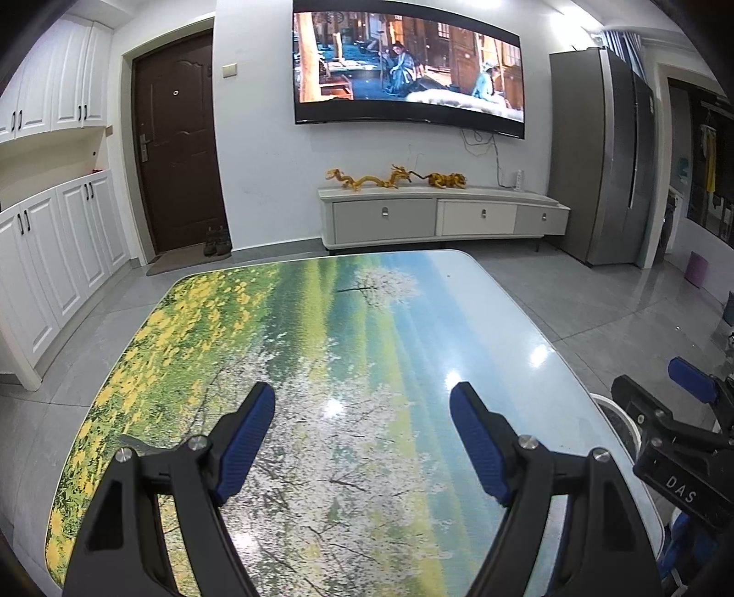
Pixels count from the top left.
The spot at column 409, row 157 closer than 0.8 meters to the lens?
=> no
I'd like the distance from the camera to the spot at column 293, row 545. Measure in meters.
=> 0.14 meters
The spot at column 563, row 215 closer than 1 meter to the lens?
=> no
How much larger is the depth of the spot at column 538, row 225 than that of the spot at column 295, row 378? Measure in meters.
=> 1.38 meters
